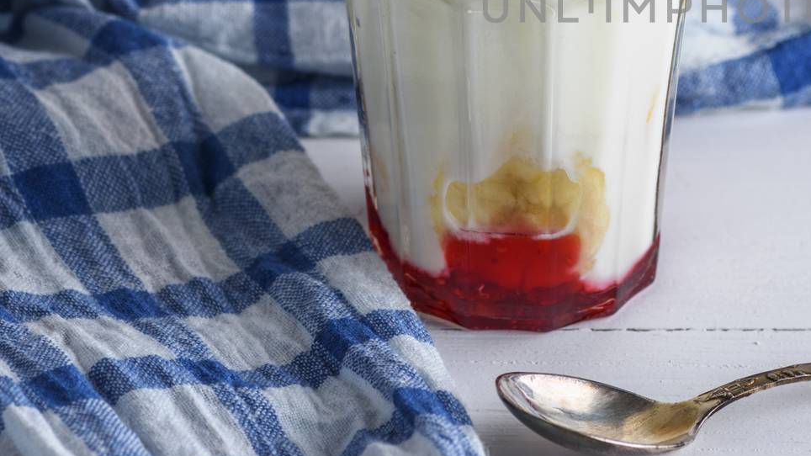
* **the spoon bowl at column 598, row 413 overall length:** 4 cm
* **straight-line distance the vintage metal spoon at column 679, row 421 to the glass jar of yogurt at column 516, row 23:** 8 cm
